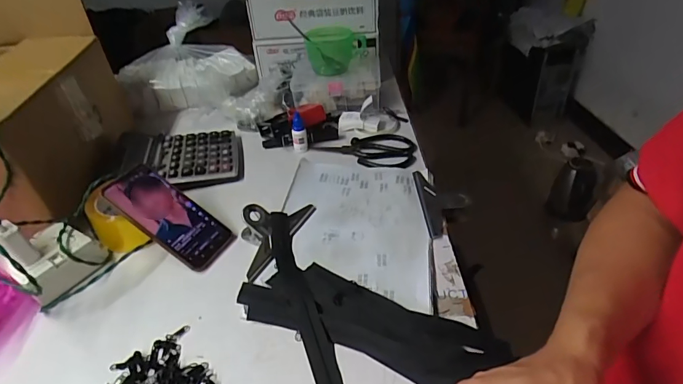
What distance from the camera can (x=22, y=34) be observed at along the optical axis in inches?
28.75

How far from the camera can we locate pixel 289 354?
43.4 centimetres

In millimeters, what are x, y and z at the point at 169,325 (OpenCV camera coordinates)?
(-193, 150, 469)

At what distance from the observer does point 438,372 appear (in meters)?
0.398

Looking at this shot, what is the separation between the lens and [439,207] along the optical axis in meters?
0.600

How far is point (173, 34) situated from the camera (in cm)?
89.7

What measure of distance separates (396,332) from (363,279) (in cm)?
8.7

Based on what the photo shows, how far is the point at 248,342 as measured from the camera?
450mm

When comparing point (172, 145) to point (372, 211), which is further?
point (172, 145)

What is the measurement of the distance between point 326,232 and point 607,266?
12.92 inches

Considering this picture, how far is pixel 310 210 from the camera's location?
59.8 cm

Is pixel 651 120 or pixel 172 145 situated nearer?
pixel 172 145

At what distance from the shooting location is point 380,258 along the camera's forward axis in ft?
1.710

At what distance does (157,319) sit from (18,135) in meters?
0.358

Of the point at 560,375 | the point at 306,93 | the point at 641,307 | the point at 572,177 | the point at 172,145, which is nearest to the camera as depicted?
the point at 560,375

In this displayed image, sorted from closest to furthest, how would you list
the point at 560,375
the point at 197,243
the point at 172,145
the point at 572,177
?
the point at 560,375 → the point at 197,243 → the point at 172,145 → the point at 572,177

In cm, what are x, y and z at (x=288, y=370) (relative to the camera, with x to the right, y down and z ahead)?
(-5.3, 18.0, 42.0)

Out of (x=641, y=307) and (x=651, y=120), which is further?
(x=651, y=120)

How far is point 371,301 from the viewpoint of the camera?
45.6cm

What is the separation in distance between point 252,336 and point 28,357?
0.249 metres

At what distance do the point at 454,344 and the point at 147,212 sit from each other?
404mm

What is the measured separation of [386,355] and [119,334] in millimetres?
298

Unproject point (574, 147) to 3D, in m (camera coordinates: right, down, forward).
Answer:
(1.129, -0.216, 2.005)
